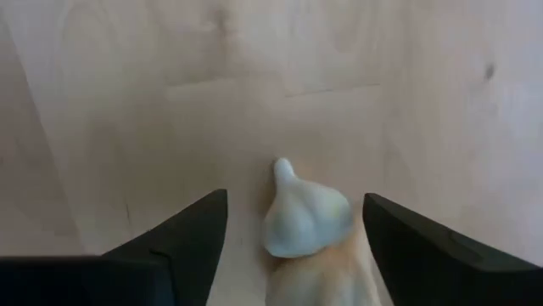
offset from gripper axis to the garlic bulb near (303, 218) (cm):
right by 0.1, down by 0.1
